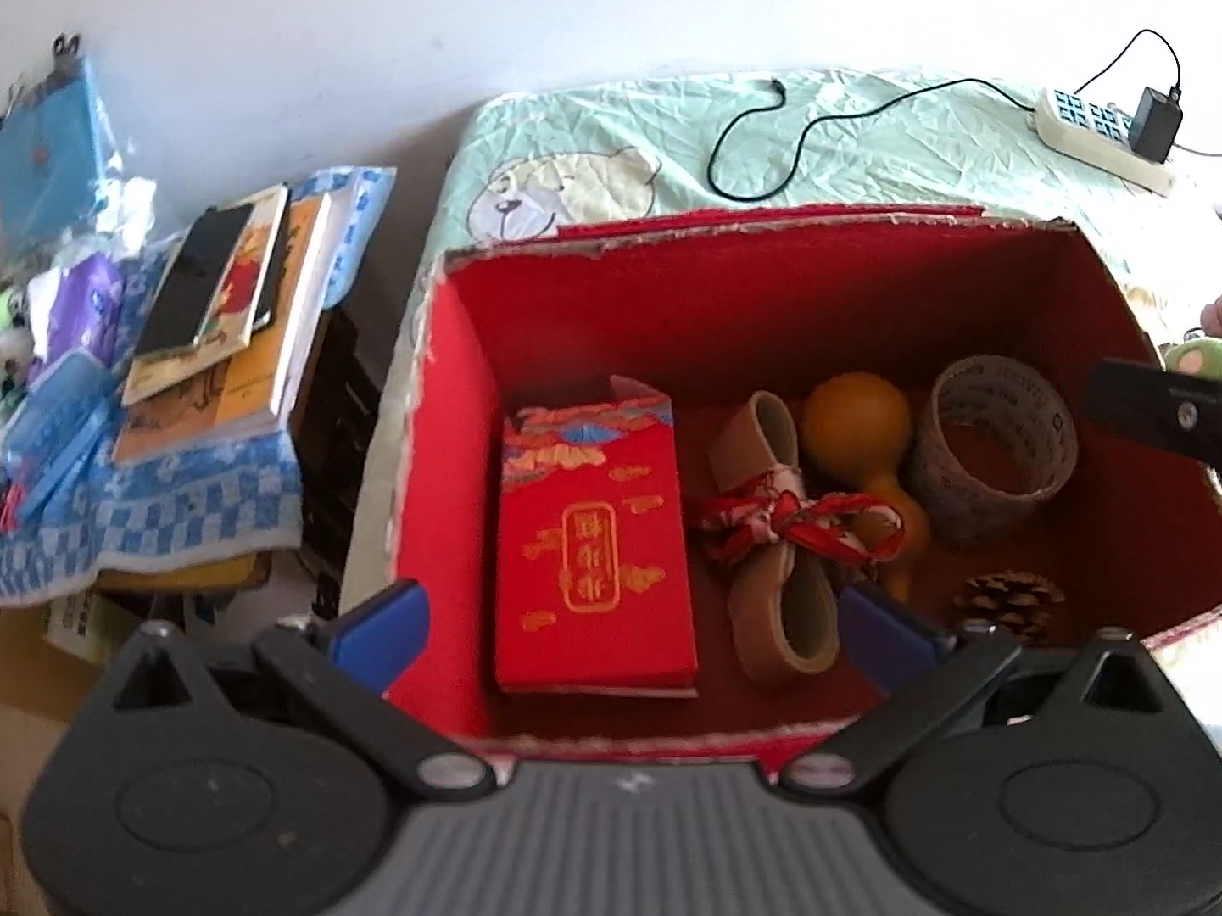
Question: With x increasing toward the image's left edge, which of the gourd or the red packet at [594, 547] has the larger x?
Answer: The red packet

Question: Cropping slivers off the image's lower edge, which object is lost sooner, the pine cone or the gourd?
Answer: The pine cone

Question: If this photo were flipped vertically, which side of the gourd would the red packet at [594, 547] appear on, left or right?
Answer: Left

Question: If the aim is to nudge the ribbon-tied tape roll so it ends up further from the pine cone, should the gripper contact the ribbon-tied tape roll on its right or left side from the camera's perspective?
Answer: Right

